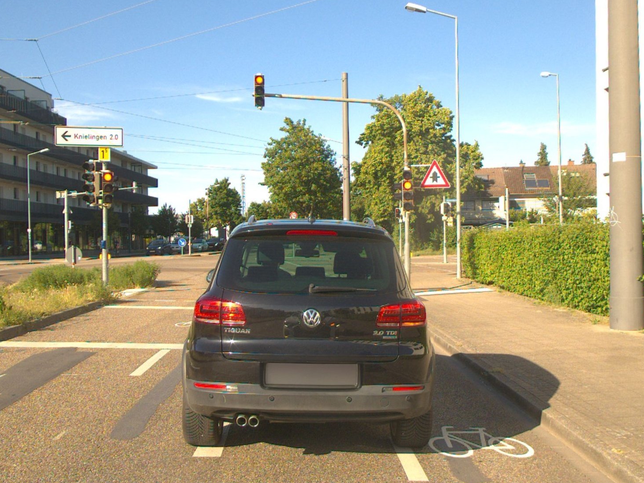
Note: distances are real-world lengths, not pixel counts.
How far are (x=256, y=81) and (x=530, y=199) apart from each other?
5787 cm

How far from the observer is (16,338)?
1069 cm

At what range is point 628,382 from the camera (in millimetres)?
7016

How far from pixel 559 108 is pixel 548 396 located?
27127 mm

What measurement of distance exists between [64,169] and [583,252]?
243 ft

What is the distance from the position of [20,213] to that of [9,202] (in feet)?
8.22

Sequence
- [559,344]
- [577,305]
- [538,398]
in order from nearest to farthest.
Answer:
[538,398] < [559,344] < [577,305]

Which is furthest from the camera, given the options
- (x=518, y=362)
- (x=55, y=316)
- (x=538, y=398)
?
(x=55, y=316)

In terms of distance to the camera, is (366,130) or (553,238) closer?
(553,238)

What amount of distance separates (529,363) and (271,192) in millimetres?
60422

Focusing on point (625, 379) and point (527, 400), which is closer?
point (527, 400)

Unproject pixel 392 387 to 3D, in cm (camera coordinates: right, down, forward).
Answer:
(45, 89, 458)

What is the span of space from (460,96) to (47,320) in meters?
15.8

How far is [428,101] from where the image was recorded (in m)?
51.6

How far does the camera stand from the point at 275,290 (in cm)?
475

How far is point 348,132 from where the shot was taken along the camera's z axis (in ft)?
170

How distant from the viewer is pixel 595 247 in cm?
1285

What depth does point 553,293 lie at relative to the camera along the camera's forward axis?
14671 millimetres

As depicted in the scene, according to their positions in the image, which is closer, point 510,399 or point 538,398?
point 538,398

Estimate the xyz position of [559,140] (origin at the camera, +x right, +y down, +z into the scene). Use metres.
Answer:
(10.54, -4.26, 31.55)

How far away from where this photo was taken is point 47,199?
2941 inches

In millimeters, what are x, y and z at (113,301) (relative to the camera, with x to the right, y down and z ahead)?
(-4808, 1323, 16469)

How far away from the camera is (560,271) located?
14513 mm
